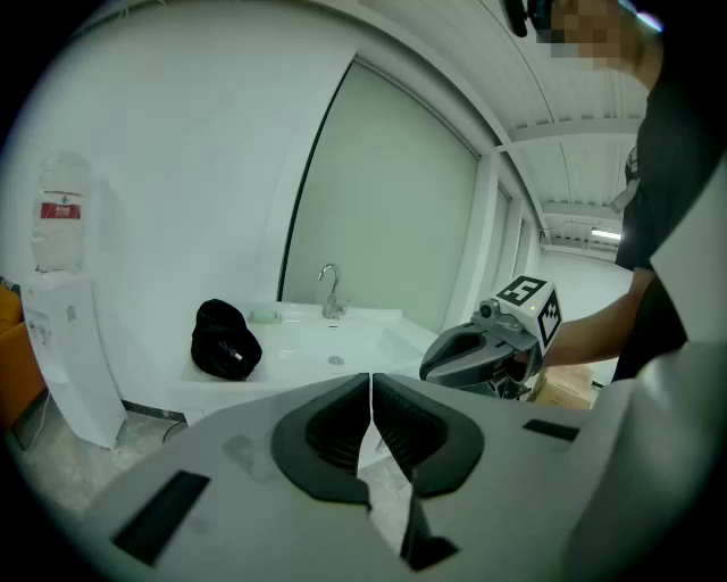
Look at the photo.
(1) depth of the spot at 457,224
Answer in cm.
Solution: 145 cm
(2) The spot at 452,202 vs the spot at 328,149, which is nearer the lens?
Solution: the spot at 328,149
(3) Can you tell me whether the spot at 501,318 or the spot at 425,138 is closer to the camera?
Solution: the spot at 501,318
